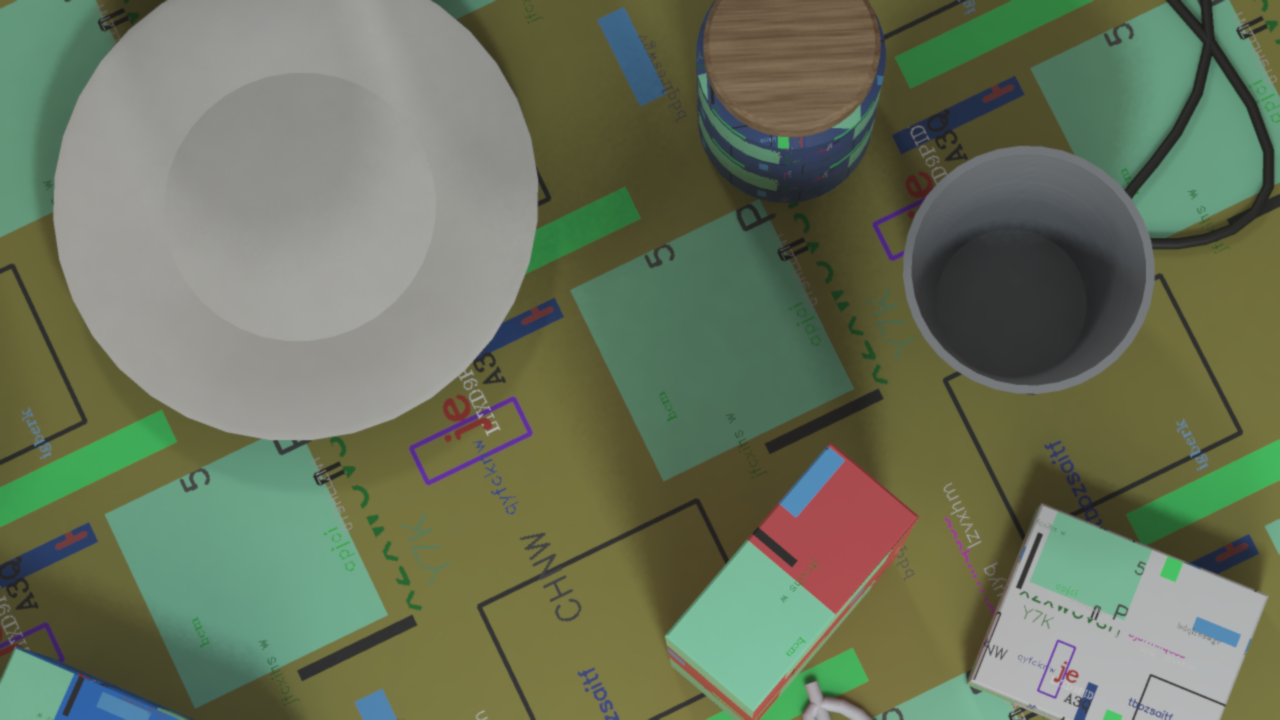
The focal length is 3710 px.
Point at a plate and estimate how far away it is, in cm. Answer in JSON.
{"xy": [295, 209], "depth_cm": 141.2}
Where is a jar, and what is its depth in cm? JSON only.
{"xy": [788, 93], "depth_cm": 128.3}
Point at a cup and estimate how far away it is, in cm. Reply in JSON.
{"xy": [1028, 269], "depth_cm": 140.3}
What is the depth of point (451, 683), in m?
1.390
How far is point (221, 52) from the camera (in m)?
1.415
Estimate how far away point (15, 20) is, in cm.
142.9
